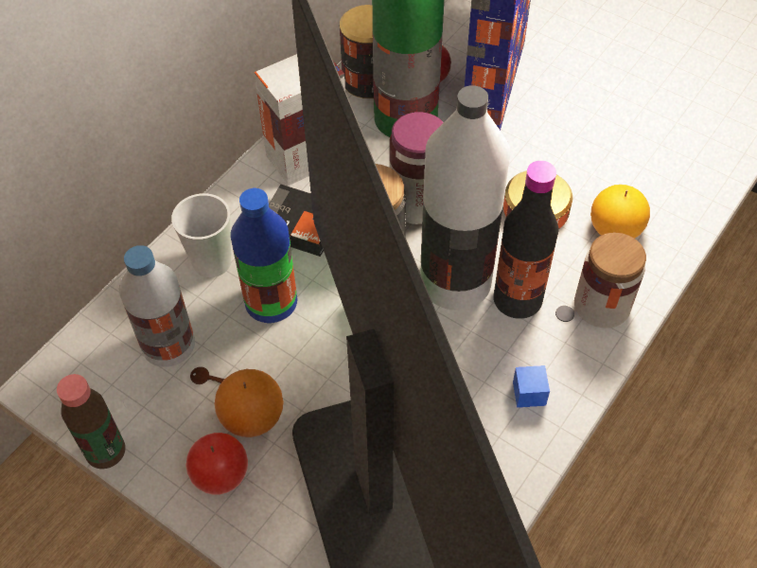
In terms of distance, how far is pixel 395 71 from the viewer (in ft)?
4.168

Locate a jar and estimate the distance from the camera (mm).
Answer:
[609, 279], 1117 mm

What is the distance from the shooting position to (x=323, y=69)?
0.795m

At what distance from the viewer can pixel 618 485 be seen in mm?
1818

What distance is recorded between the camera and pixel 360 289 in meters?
0.901

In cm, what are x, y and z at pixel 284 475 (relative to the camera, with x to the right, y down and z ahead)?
(-10.2, 20.7, 109.3)

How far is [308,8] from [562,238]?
56.0 centimetres

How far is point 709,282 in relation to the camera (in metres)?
2.068

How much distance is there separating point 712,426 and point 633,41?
30.74 inches

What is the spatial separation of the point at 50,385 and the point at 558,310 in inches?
23.60

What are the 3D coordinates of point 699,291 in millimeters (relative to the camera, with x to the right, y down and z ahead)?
(654, 14, 2056)

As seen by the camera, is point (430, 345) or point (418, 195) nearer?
point (430, 345)

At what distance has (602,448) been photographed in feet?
6.100

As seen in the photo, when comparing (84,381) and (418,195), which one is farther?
(418,195)

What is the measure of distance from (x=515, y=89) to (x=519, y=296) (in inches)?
15.25

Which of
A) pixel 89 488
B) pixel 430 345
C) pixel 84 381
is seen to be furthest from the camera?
pixel 89 488

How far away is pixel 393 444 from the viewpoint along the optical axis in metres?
0.934

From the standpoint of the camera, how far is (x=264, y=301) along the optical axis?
1.167 metres
